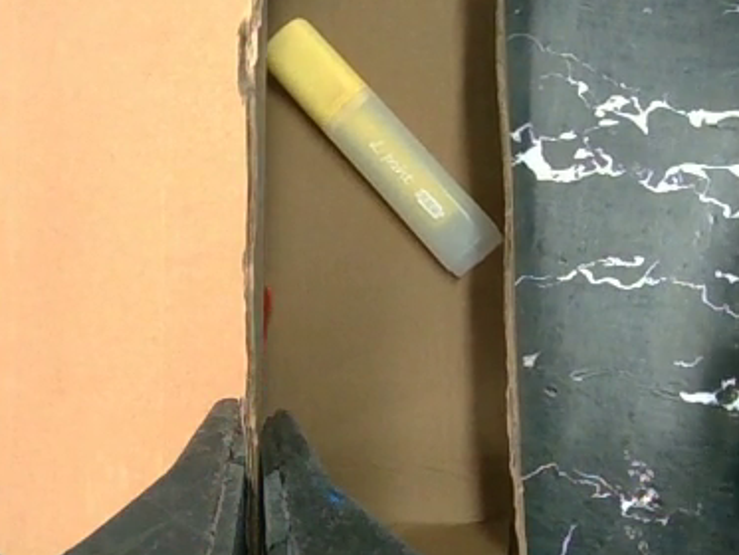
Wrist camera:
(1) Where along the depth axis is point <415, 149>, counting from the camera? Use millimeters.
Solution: 322 mm
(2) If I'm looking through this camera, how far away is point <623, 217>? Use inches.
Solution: 13 in
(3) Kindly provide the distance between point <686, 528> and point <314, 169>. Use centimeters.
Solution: 19 cm
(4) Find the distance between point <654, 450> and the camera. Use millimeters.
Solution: 314 mm
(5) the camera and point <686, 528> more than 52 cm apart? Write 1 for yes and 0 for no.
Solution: 0
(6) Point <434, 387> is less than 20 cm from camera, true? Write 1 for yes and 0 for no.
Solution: 0
